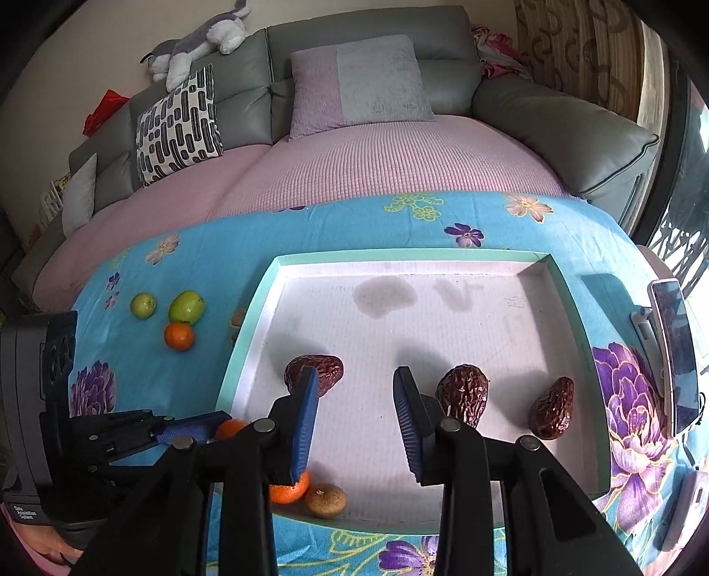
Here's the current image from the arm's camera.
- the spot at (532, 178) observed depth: 38 centimeters
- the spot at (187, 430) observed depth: 15 centimeters
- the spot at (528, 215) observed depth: 30 centimeters
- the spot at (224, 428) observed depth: 16 centimeters
